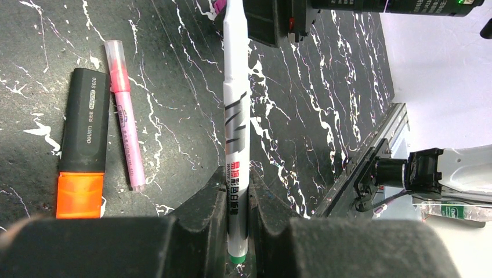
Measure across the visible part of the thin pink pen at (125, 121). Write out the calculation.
Real size: about 12.0 cm
Edge pixels: (112, 40), (137, 191)
Size in the image = sqrt((137 - 112)^2 + (191 - 40)^2) = 153 px
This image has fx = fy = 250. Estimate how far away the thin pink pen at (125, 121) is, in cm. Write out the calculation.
Distance = focal length * real size / size in the image = 250 * 12.0 / 153 = 19.6 cm
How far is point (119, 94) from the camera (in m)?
0.19
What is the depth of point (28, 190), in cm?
16.1
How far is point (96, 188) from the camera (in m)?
0.17
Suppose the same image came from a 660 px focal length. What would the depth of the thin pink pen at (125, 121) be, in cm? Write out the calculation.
Distance = focal length * real size / size in the image = 660 * 12.0 / 153 = 51.8 cm
